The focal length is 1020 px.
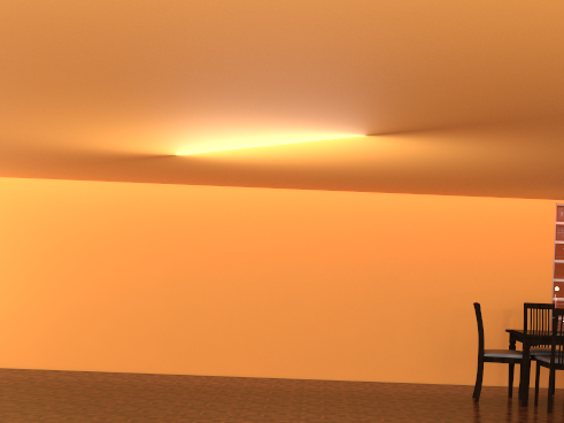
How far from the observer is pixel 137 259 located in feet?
31.0

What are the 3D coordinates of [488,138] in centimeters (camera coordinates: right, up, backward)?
(102, 36, -501)

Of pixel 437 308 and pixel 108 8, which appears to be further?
pixel 437 308

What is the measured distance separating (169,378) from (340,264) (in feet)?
6.11

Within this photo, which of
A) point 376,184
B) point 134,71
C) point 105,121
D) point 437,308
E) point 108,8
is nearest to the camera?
point 108,8

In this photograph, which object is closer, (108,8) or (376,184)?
(108,8)

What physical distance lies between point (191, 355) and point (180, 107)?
17.1ft

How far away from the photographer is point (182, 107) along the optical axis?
14.7 feet

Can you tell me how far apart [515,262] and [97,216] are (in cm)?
387

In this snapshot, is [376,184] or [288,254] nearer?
[376,184]

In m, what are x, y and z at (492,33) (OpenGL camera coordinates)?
(0.58, 0.49, -2.83)

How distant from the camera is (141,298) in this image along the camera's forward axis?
30.9ft

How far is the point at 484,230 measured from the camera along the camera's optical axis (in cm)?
934

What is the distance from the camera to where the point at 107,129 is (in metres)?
5.35

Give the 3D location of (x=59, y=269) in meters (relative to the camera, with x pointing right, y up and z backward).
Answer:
(-2.04, -0.54, -9.46)

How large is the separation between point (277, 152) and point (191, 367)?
12.6 ft

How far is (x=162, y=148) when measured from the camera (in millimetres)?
6176

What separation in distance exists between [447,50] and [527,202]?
6537 millimetres

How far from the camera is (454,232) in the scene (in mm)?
9348

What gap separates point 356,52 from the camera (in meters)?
3.16

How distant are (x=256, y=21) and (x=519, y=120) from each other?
189 centimetres

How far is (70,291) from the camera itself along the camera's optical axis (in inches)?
372

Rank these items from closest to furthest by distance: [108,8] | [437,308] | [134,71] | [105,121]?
[108,8], [134,71], [105,121], [437,308]
